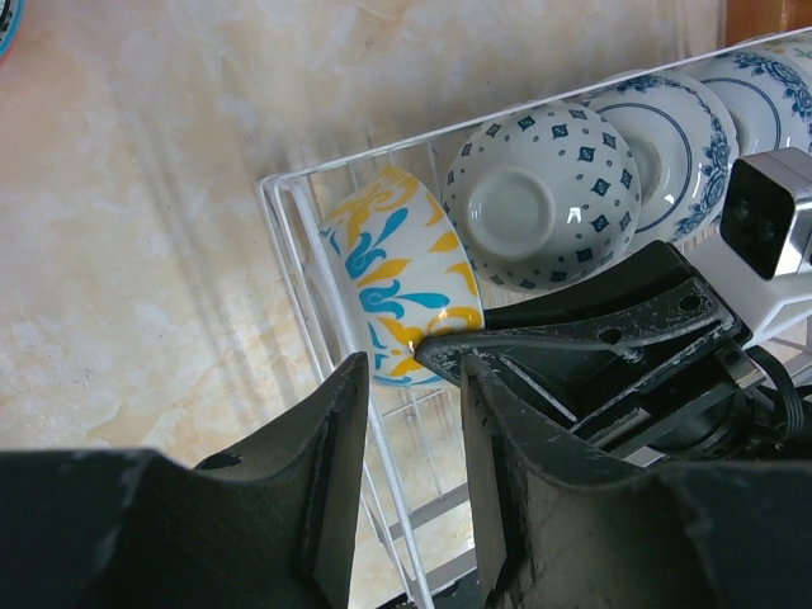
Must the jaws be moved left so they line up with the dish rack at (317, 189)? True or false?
True
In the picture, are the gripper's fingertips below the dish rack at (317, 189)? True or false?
True.
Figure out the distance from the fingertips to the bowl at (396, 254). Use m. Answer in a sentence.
The distance from the fingertips to the bowl at (396, 254) is 0.069 m.
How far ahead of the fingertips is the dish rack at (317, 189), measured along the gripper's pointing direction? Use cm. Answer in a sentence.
In the gripper's forward direction, the gap from the tips to the dish rack at (317, 189) measures 19.0 cm.
